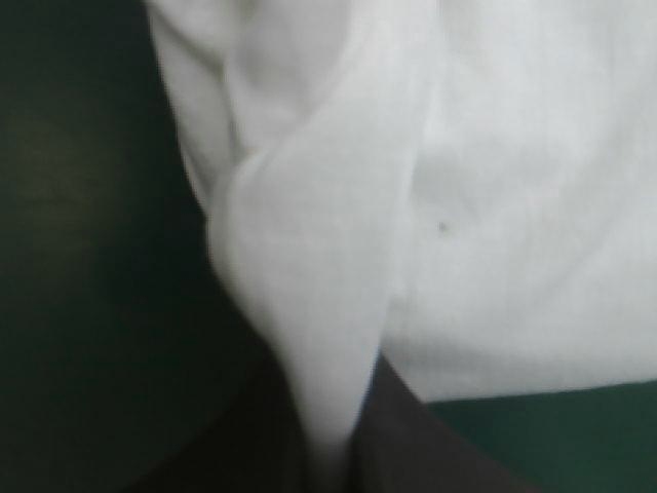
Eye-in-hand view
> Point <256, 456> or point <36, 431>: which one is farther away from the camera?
Point <36, 431>.
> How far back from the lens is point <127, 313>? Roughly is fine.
Roughly 12 centimetres.
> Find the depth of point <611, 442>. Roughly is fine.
Roughly 14 centimetres.
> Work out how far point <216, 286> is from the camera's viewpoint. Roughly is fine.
Roughly 12 centimetres.
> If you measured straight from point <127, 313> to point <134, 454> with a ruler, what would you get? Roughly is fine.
Roughly 4 centimetres.
